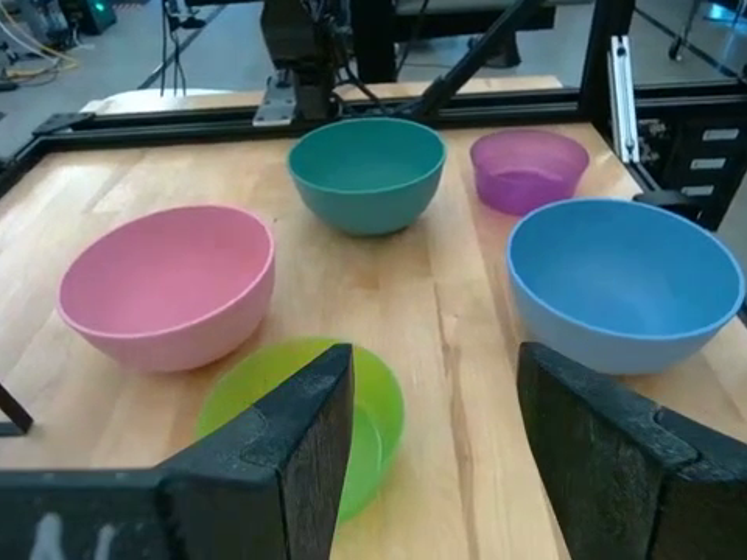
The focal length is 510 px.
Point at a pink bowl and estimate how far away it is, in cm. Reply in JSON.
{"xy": [168, 282], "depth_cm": 40.8}
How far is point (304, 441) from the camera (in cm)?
6.6
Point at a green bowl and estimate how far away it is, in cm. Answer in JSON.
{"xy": [266, 367], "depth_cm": 32.8}
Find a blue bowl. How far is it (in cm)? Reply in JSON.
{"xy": [626, 279], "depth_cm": 39.0}
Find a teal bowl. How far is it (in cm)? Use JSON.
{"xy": [366, 164], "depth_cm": 52.7}
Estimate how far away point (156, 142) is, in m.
0.66
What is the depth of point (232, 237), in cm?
40.4
